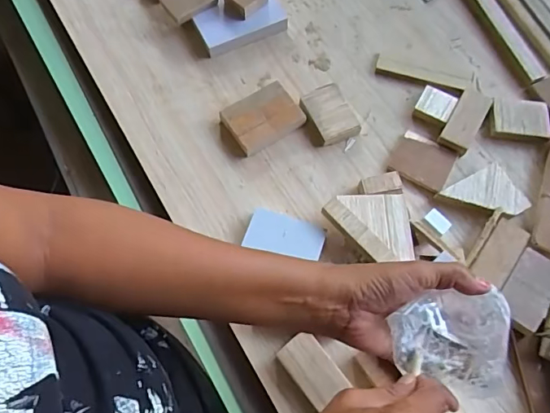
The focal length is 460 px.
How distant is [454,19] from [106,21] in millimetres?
456

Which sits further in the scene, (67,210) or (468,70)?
(468,70)

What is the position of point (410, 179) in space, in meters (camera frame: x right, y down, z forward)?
(0.152, -0.030, 0.510)

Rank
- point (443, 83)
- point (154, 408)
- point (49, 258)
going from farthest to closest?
point (443, 83) → point (49, 258) → point (154, 408)

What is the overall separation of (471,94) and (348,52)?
15.7 centimetres

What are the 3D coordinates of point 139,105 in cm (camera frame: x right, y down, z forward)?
(-16.1, -12.0, 54.2)

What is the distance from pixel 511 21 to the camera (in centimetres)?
59.3

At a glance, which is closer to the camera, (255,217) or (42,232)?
(42,232)

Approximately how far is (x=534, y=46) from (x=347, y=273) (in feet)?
1.474

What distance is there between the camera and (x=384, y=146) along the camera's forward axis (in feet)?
1.752

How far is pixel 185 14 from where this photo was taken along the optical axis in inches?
21.86

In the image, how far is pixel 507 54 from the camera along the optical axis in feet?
1.886

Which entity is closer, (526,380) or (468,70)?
(526,380)

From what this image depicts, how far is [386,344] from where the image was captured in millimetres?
333

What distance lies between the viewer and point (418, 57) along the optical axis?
1.859 ft

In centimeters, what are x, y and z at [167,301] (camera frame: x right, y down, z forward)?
(-7.3, 6.4, 31.0)

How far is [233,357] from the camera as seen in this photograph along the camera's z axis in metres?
0.455

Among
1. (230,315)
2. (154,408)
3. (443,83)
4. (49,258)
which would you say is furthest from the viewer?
(443,83)

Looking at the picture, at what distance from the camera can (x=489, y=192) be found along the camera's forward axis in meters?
0.489

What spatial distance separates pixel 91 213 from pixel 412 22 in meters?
0.489

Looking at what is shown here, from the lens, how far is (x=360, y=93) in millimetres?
552

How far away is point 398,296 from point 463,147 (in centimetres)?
26.7

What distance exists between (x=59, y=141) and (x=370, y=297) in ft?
1.643
